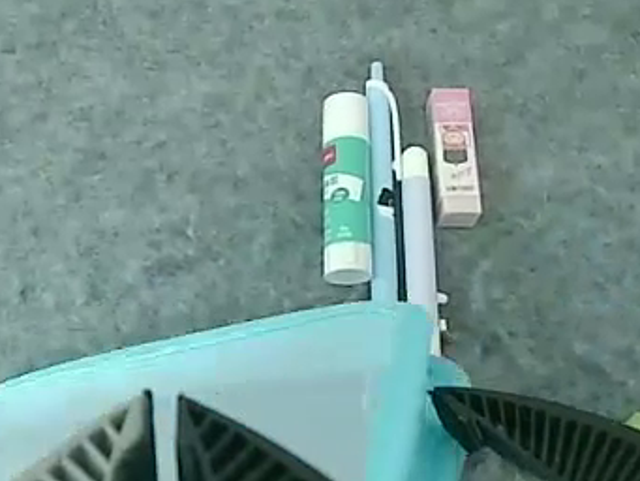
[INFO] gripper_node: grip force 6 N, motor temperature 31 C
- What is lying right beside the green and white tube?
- A light blue pen is lying right beside the green and white tube.
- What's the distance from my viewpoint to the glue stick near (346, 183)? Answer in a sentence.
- That's 36.8 cm.
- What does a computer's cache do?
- It keeps recently or often used data close at hand so that it can be fetched faster.
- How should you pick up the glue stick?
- Grip it gently around the middle of its barrel, with the fingers on either side, so that it doesn't roll away or lose its cap.
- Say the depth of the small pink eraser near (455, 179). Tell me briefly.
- Roughly 36.8 cm.
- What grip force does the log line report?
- 6 N
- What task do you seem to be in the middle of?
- I seem to be handling a light blue pouch or case near some stationery, perhaps to pack or unpack it.
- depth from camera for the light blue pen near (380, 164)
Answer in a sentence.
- That's 37.4 cm.
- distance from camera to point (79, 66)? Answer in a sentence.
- It's 39.2 cm away.
